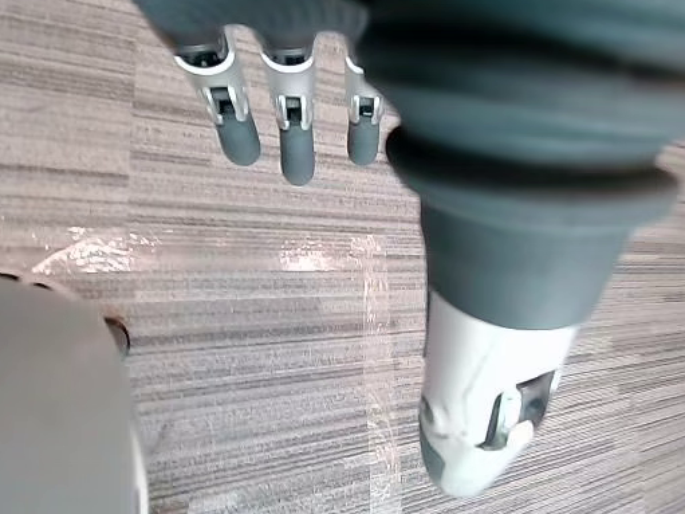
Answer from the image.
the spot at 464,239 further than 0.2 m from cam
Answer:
no
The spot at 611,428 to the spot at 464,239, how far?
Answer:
approximately 95.8 cm
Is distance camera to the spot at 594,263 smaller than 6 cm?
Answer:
no
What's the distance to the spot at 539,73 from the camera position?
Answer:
approximately 6.5 cm
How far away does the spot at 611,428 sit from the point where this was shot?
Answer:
approximately 80.1 cm
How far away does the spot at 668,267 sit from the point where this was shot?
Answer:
approximately 89.5 cm
